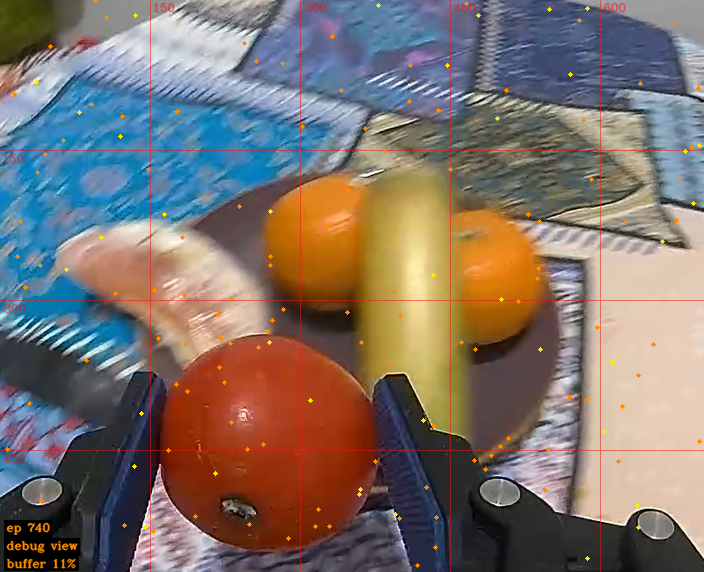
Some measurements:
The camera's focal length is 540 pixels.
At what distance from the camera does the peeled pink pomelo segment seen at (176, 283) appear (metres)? 0.236 meters
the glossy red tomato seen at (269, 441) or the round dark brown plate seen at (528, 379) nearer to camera the glossy red tomato
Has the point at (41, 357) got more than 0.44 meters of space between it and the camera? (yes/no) no
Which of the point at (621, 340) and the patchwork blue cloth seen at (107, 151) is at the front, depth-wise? the point at (621, 340)
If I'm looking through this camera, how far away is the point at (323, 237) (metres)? 0.229 meters
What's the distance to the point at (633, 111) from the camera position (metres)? 0.421 meters
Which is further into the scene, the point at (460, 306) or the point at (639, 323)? the point at (639, 323)
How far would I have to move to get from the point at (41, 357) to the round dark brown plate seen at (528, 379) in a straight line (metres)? 0.228 meters
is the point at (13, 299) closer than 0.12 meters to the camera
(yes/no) no
